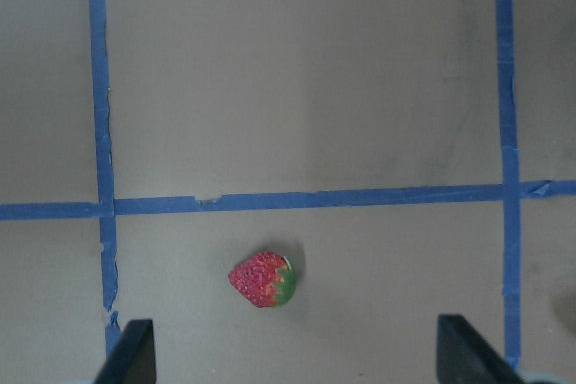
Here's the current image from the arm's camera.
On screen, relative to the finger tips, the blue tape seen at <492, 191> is higher.
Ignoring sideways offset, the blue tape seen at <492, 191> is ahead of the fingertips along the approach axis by 11.9 cm.
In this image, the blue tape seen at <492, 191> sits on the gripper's right.
